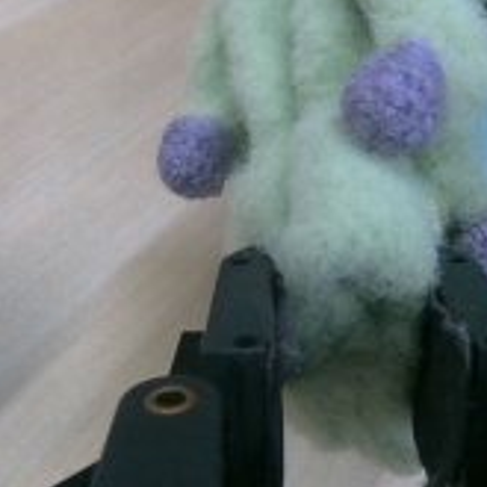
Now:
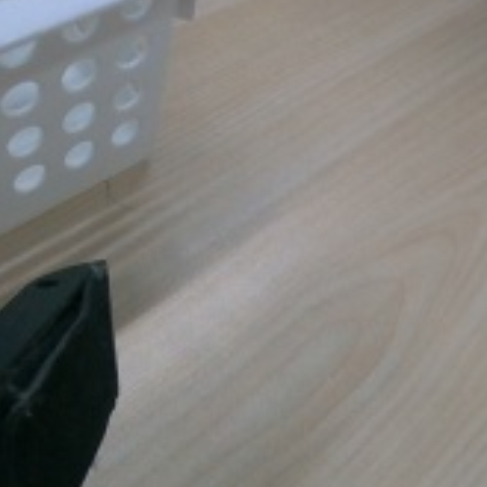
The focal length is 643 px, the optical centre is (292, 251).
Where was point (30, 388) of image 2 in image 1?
on the gripper
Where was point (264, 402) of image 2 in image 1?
out of view
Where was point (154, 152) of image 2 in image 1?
out of view
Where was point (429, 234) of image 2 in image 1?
hidden
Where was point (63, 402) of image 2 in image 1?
on the gripper
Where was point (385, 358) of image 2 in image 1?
out of view
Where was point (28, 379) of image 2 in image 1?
on the gripper
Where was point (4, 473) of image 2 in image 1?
on the gripper
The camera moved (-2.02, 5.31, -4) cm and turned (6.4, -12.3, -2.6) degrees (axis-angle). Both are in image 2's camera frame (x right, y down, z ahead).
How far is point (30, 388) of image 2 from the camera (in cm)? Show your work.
In image 1: it moves with the camera, so can't triangulate
Depth by eye ≈ 6.9 cm
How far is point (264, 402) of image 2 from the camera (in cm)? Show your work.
In image 1: out of view, so can't triangulate
Depth by eye ≈ 17.4 cm
